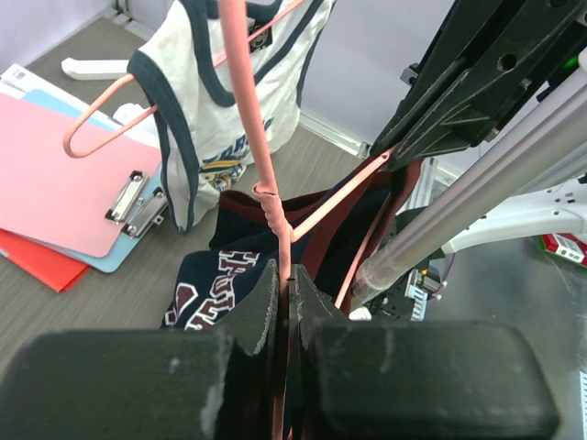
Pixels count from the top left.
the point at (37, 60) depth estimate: 66.5 cm.
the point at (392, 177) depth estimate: 23.9 cm.
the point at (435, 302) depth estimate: 67.3 cm.
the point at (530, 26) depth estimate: 18.6 cm.
